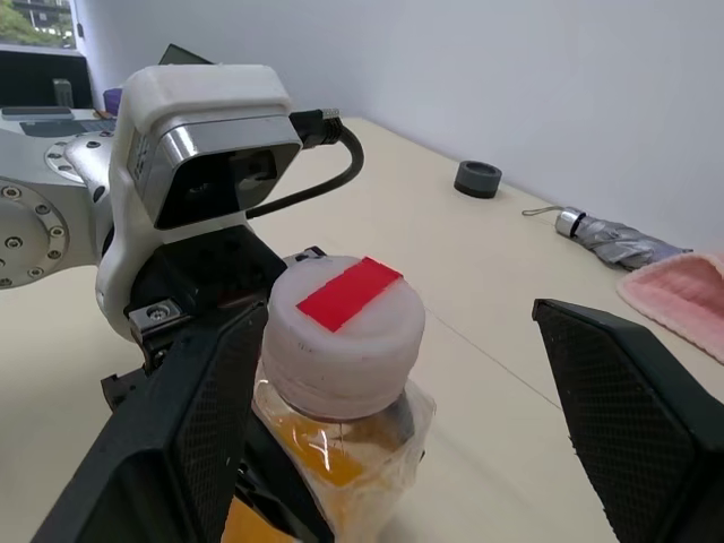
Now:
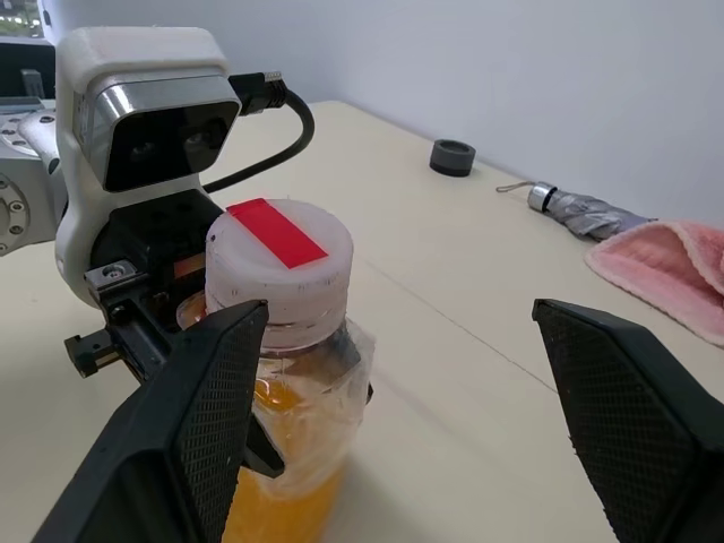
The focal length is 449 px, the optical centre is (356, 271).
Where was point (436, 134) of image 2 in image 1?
[460, 153]
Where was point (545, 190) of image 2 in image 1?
[574, 216]
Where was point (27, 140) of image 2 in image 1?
[73, 165]
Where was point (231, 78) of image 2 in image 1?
[291, 116]
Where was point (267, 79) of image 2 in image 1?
[325, 117]
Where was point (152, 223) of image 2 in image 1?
[199, 262]
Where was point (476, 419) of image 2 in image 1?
[509, 459]
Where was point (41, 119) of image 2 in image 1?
[87, 144]
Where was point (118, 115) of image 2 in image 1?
[181, 158]
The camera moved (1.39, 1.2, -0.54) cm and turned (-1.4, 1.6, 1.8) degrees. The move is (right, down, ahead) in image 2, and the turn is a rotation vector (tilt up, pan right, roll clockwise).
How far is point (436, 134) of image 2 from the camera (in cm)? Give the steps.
In image 1: (460, 153)
Lens distortion: small
Corrected for the turn = (460, 153) rotated by (1.4, -1.6, -1.8) degrees = (444, 139)
Shift in x = 444 - 436 = 8 px, too small to triangulate
Estimated depth: about 79.0 cm
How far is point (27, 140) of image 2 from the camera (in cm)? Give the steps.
In image 1: (73, 165)
Lens distortion: small
Corrected for the turn = (73, 165) rotated by (1.4, -1.6, -1.8) degrees = (50, 161)
Shift in x = 50 - 27 = 23 px
Pixels from centre = 50 - 356 = -306 px
Depth = (focal length * move right - pixels from centre * move ahead) / shift = (449 * 1.39 - (-306) * (-0.54)) / 23 = (624.11 - 165.24) / 23 = 458.87 / 23 = 20.0 cm
